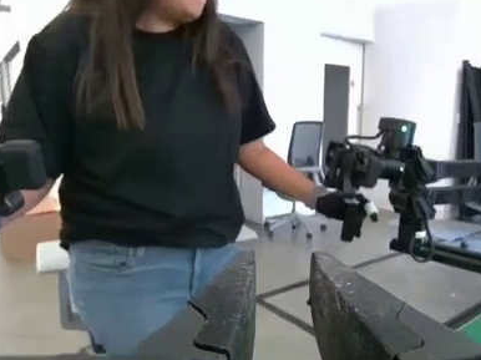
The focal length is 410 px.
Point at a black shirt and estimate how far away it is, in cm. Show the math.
Position in the image: (148, 191)
Endpoints: (2, 122), (240, 146)
Size in pixels = √((240 - 2)² + (146 - 122)²) = 239 px
Physical size ≈ 39.9 cm
Distance = focal length × physical size / size in pixels = 410 × 39.9 / 239 = 68.4 cm
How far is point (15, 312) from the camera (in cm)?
265.0
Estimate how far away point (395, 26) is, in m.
4.574
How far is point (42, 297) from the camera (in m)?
2.871
